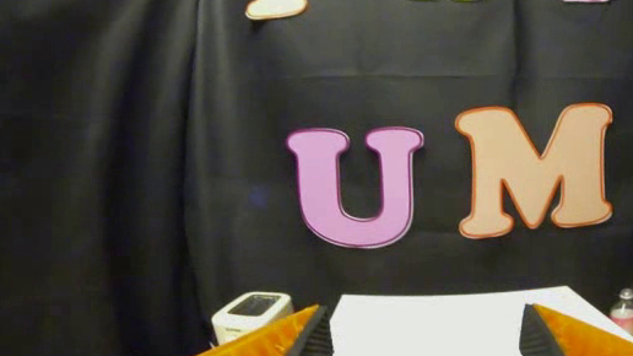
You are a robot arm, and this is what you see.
1. Check whether the distance from the camera to the little bottle @ (625, 307) exceeds 0.4 m. Reply YES or NO.
YES
2. What's the straight distance from the point at (301, 249) over to the little bottle @ (625, 307)? Tell me briefly.
Around 0.751 m.
3. Guess how far the point at (357, 276) is from the lens. Tell me briefly.
It's 0.864 m away.
4. Between the point at (406, 107) and the point at (301, 249), what's closest to the camera? Tell me briefly.
The nearer one is the point at (406, 107).
5. Tell me how far it is between the point at (406, 107) and the point at (155, 297). Tell me briefly.
roughly 0.763 m
6. Which is the more distant of the point at (483, 93) and the point at (155, 297)? Tell me briefly.
The point at (155, 297) is the farther one.
